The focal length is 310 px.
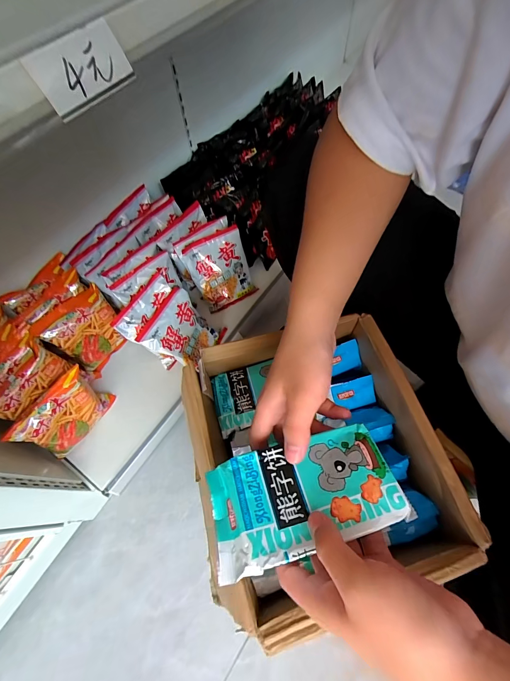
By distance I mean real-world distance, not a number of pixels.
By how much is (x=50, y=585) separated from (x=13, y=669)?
114 millimetres

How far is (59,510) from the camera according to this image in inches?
19.94

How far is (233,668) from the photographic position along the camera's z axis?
1.681ft

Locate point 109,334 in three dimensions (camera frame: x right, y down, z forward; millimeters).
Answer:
(-290, -13, 613)

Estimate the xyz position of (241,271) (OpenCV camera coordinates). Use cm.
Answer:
(-2.8, -15.0, 67.2)

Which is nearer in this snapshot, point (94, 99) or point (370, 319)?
point (94, 99)

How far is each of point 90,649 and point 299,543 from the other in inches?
22.24

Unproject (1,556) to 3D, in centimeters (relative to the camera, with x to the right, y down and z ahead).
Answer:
(-36.8, 31.3, 44.8)

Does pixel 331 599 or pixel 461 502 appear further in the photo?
pixel 461 502

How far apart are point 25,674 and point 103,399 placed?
1.508ft

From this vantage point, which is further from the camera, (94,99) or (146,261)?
(146,261)

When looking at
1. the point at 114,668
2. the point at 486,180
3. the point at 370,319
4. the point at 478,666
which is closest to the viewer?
the point at 478,666

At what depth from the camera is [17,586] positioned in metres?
0.503

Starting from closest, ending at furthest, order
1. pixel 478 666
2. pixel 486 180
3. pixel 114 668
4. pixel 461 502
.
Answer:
pixel 478 666 < pixel 486 180 < pixel 461 502 < pixel 114 668

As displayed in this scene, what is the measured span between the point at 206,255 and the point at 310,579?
0.559 m

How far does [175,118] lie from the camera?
0.659 meters

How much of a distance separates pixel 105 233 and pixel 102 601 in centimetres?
70.5

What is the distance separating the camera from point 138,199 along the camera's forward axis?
0.687 metres

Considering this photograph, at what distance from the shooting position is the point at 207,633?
533mm

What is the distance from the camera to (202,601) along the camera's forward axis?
55.4 cm

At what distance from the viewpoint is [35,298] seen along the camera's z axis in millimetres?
573

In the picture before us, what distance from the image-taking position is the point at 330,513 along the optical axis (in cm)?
25.0

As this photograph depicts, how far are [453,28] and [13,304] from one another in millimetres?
682
